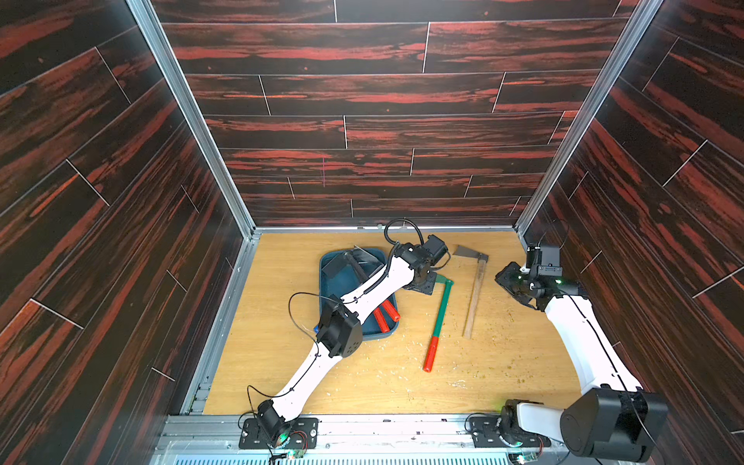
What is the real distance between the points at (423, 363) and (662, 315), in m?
0.585
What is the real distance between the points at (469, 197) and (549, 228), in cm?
31.3
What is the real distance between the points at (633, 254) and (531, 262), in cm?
31.3
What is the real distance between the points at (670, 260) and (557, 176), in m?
0.496
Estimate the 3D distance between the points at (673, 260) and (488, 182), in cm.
57.7
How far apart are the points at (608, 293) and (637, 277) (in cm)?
9.9
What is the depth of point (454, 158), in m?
0.985
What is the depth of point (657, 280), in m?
0.660
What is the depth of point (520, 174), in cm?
105.3
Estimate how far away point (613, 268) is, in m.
0.778
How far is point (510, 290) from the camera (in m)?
0.739
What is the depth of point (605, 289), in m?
0.808
